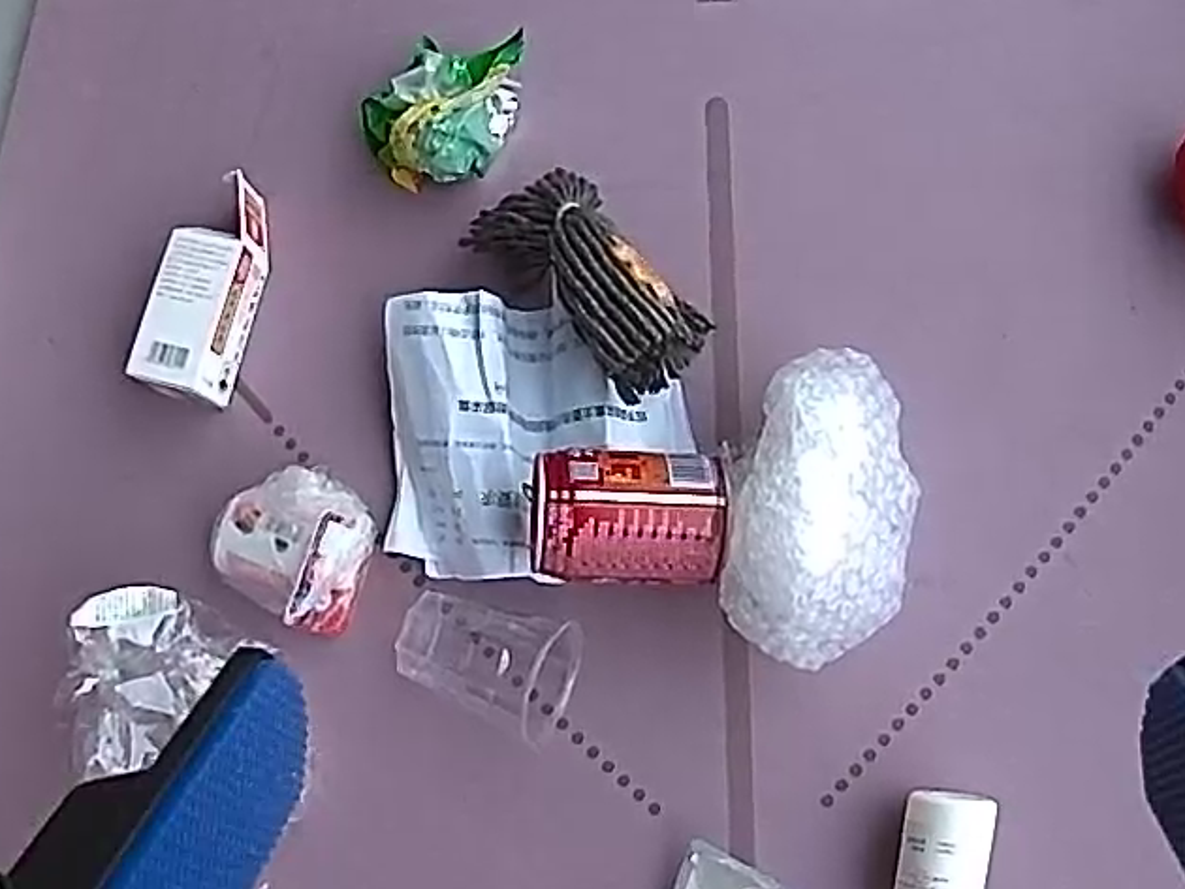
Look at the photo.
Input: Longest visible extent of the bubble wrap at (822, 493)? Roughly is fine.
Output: 0.15 metres
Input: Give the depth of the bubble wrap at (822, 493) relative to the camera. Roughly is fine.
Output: 0.51 metres
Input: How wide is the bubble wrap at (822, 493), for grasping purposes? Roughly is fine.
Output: 0.09 metres
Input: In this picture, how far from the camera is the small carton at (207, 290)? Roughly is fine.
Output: 0.60 metres
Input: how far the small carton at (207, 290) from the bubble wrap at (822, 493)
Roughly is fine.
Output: 0.35 metres
